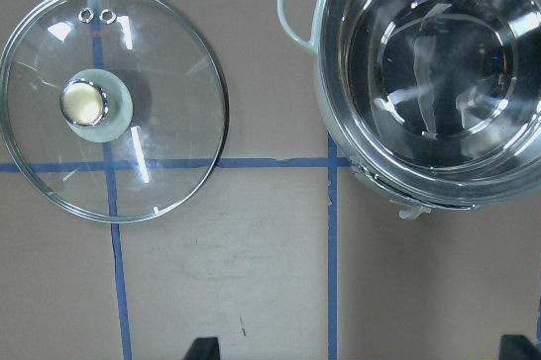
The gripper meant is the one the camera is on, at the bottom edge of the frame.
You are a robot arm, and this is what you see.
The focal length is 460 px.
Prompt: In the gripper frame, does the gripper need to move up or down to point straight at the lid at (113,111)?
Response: Up.

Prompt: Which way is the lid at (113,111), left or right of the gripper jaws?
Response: Left.

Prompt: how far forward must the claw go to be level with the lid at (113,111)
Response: 300 millimetres.

